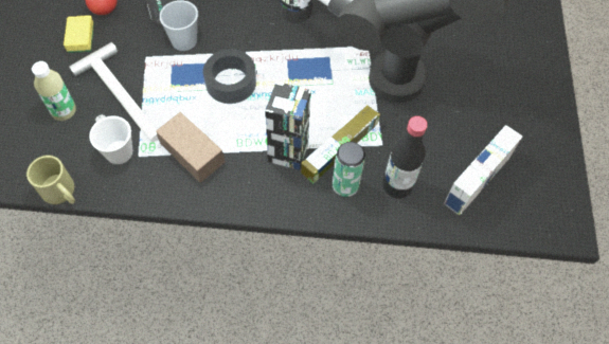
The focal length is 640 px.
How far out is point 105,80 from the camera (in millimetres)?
1380

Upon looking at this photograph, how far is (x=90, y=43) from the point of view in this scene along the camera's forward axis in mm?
1440

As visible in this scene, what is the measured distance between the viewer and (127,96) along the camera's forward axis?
1.357m

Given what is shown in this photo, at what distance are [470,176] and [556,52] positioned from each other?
1.485ft

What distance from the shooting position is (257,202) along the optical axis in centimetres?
127.2

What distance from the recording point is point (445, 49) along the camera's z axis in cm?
146.2

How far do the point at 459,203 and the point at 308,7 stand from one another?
0.570 metres

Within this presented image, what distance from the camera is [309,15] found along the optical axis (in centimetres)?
149.6

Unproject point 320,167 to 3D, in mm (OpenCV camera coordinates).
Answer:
(30, -9, 1263)

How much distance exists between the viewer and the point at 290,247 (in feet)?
7.200

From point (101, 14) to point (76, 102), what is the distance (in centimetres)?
24.0

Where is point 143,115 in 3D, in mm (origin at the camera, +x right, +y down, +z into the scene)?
(-343, -120, 1335)

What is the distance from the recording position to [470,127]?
1365 millimetres

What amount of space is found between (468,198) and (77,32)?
93.3cm

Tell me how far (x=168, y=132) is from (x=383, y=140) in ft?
1.465

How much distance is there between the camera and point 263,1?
1521mm

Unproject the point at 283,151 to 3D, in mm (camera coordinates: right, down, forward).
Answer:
(-43, -40, 1260)
